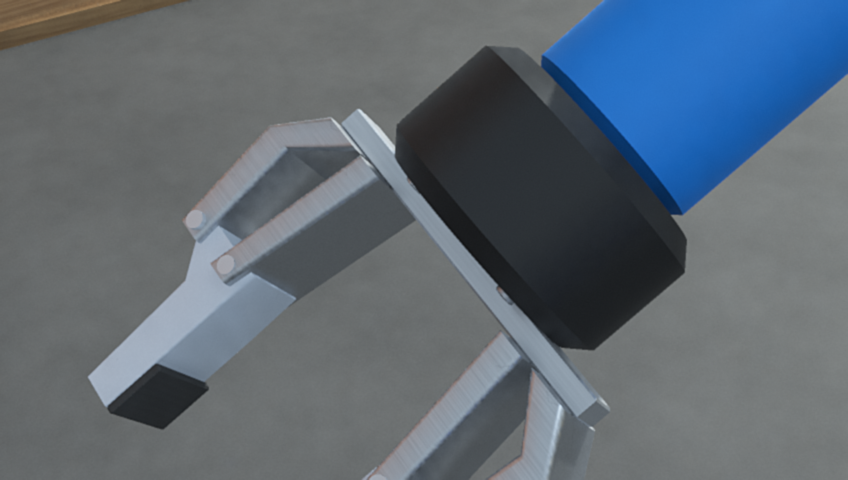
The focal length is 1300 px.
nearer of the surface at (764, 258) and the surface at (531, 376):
the surface at (531, 376)
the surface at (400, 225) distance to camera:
0.309 m
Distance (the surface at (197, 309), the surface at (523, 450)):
0.086 m
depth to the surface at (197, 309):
0.297 m
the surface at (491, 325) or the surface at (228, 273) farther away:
the surface at (491, 325)
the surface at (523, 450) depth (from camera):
0.257 m
